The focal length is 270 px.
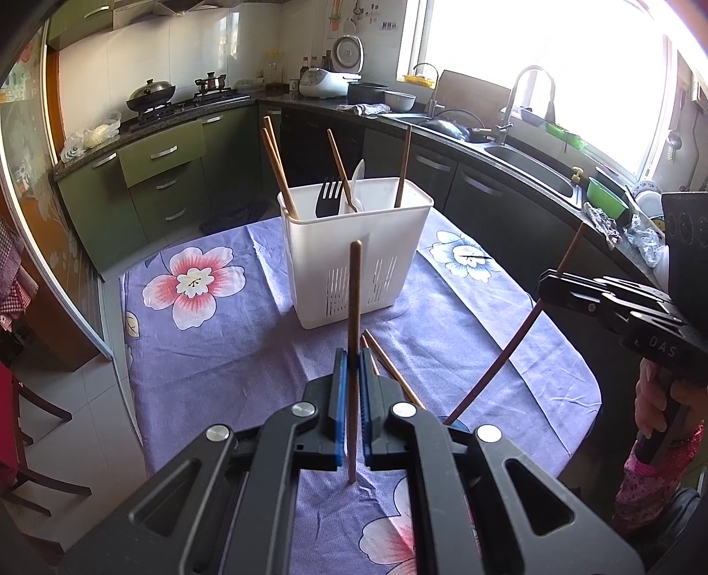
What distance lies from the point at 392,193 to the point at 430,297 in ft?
0.544

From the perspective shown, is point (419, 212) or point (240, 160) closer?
point (419, 212)

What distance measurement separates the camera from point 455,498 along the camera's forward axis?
0.150 ft

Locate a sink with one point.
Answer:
[531,172]

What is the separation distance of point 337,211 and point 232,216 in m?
1.676

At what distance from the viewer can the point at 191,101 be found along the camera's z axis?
47.55 inches

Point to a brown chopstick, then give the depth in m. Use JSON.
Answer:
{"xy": [354, 301], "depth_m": 0.128}

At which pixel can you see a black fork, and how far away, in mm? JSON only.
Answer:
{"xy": [328, 201], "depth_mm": 267}

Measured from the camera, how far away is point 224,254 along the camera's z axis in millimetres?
404

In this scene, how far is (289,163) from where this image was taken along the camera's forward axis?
1391 mm

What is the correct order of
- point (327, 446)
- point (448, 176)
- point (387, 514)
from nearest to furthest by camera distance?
point (327, 446) → point (387, 514) → point (448, 176)

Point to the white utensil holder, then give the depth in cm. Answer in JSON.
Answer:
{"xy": [317, 254], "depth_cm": 23.9}

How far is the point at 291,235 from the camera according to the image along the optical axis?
221 millimetres

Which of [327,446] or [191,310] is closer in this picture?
[327,446]

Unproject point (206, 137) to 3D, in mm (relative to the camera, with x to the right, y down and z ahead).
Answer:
(-822, -870, 1205)

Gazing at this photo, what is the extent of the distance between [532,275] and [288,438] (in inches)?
34.32

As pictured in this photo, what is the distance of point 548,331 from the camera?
0.357 m

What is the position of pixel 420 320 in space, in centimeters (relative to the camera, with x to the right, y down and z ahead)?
(9.1, 3.9, 35.1)

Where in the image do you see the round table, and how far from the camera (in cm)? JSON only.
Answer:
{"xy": [553, 362], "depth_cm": 31.6}

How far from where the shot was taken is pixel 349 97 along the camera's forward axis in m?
1.100

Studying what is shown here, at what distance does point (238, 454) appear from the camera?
6.5 centimetres

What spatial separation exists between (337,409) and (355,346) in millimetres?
46
